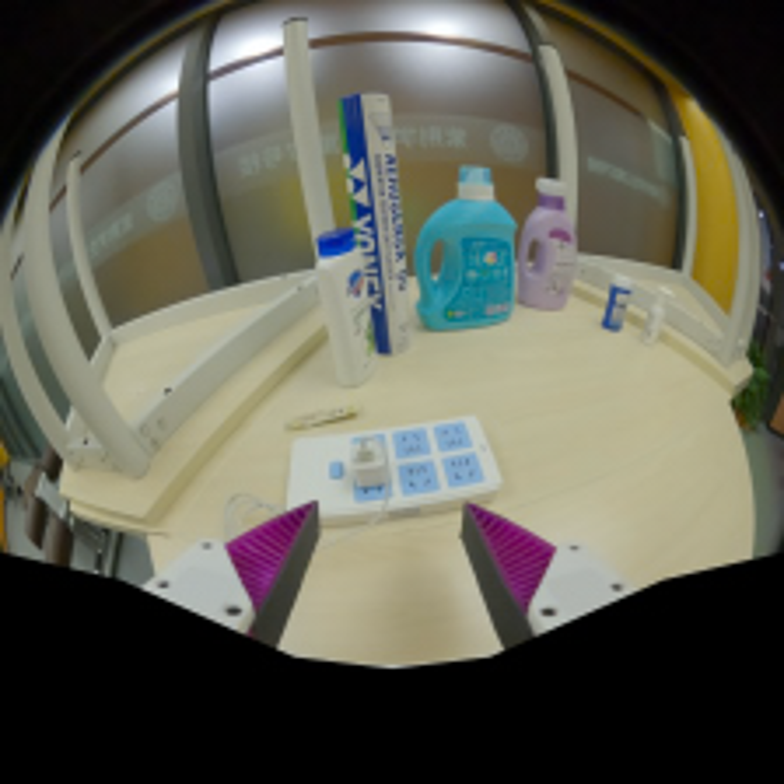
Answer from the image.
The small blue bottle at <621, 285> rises 11.5 centimeters from the tabletop.
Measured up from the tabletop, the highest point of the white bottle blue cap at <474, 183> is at 27.6 centimeters.
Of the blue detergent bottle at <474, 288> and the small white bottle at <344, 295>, the small white bottle is less tall.
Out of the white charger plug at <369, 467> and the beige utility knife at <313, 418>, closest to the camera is the white charger plug.
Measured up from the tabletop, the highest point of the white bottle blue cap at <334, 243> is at 20.6 centimeters.
